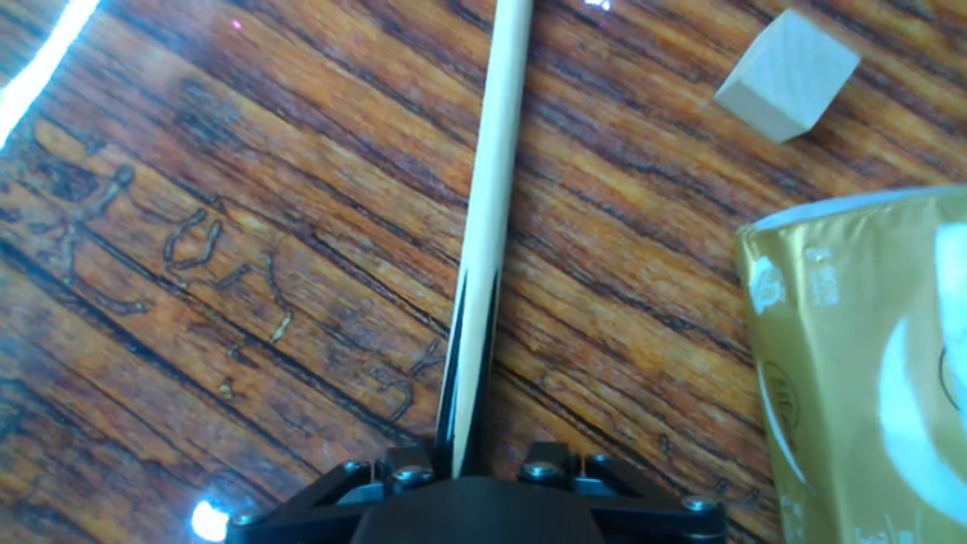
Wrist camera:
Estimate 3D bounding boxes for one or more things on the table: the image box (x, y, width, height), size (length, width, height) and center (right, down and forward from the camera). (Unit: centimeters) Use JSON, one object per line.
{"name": "wooden cube", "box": [715, 11, 145, 131], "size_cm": [3.3, 3.2, 3.1], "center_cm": [10.4, -6.8, 24.3]}

